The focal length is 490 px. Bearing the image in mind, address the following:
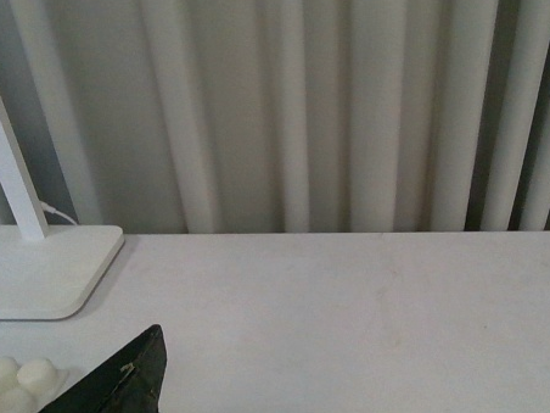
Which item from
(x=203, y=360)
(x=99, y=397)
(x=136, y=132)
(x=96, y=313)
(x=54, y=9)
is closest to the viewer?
(x=99, y=397)

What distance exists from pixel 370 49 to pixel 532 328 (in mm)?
341

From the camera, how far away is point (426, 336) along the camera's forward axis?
1.507 ft

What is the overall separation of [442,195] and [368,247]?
124 millimetres

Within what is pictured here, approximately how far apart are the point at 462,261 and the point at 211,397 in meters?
0.337

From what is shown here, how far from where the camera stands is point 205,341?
1.548ft

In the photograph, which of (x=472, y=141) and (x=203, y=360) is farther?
(x=472, y=141)

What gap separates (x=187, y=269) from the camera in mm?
583

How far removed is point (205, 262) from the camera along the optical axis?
597 millimetres

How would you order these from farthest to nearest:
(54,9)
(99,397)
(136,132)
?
(136,132), (54,9), (99,397)

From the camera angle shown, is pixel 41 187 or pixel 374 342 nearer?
pixel 374 342

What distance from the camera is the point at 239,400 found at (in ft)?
1.329

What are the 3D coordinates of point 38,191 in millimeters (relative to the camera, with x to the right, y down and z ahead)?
(-330, -20, 705)

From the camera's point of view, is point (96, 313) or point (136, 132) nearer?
point (96, 313)

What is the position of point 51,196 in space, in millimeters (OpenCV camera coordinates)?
(-313, -13, 708)

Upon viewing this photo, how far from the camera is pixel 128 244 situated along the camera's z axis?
2.097 ft

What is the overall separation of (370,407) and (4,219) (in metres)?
0.536

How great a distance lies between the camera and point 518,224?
63.0cm

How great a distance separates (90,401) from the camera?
7.6cm

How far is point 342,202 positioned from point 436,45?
0.236 m

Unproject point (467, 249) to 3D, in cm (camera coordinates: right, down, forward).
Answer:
(24.3, 5.4, 59.2)

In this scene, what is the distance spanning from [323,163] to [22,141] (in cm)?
39.6

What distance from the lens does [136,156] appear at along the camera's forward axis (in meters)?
0.668
